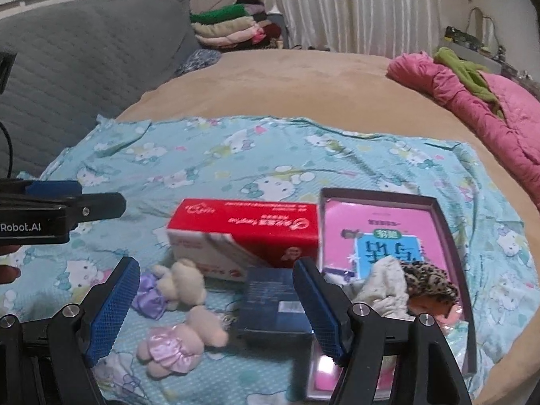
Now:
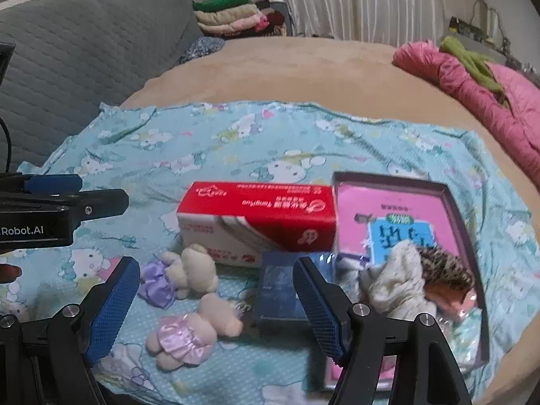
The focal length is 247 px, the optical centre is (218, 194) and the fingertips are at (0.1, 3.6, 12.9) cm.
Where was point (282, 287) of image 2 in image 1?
[266, 301]
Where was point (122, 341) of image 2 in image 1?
[114, 349]
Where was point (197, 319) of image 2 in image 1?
[185, 330]
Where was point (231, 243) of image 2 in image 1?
[218, 258]
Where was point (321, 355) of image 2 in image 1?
[305, 366]
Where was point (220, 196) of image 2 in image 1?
[208, 214]
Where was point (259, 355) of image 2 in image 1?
[244, 365]
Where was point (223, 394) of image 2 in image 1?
[210, 402]
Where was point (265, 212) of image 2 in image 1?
[250, 229]
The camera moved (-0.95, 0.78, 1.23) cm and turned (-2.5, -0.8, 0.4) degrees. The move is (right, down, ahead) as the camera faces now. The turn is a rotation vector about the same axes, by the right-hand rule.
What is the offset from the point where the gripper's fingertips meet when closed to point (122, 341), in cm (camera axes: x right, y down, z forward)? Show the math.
Same point in image 1: (114, 349)
Lens distortion: too large to triangulate
Depth by eye ≈ 23.9 cm
Right of the camera ≈ -11.5 cm
Down from the camera ≈ 17.5 cm
Offset = (right, down, depth) - fingertips = (-11.5, 17.5, 23.9) - (0.1, 3.6, 12.9) = (-11.6, 13.9, 11.0) cm
Between the fingers? no
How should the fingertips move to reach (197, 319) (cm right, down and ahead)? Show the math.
Same point in image 1: (185, 330)
Lens distortion: too large to triangulate
Depth by eye ≈ 23.2 cm
Right of the camera ≈ -2.3 cm
Down from the camera ≈ 12.9 cm
Offset = (right, down, depth) - fingertips = (-2.3, 12.9, 23.2) - (0.1, 3.6, 12.9) = (-2.4, 9.3, 10.3) cm
Between the fingers? no
